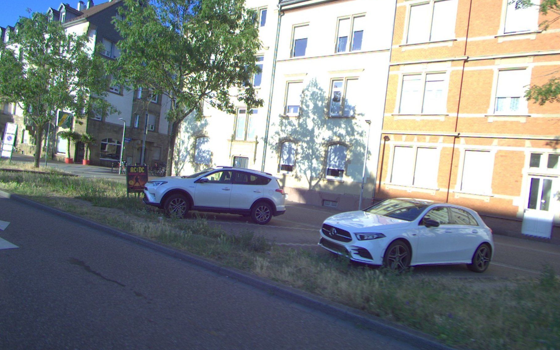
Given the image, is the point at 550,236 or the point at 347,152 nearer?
the point at 550,236

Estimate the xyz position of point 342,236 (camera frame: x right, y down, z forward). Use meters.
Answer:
(1.20, 1.15, 5.84)

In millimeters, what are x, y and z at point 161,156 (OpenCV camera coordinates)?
(-16366, -2408, 42402)

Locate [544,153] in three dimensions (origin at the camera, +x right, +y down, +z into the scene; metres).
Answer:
(11.23, -0.86, 12.88)

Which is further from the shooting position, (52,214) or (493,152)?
(493,152)

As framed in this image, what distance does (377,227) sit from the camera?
18.6 ft

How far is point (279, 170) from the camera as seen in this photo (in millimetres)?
19860

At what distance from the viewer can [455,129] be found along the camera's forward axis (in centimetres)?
1449

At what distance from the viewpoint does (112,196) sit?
36.8 feet

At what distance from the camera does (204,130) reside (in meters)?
23.3

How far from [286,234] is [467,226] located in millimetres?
4499

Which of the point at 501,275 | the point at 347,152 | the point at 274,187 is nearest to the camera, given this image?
the point at 501,275

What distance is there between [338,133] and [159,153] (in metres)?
31.7

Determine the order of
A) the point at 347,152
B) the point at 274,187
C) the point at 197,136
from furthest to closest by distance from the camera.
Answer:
the point at 197,136 → the point at 347,152 → the point at 274,187

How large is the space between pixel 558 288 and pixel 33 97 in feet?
74.8

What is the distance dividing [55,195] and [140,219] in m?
4.49

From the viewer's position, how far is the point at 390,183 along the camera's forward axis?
15.9 metres

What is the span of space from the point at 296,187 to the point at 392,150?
5.99 m

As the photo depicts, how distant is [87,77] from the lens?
18487mm

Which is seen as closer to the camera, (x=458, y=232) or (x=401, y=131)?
(x=458, y=232)

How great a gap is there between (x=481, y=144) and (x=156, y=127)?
36702 millimetres

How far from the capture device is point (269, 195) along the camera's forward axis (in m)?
9.93

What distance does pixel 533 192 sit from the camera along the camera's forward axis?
1313 centimetres
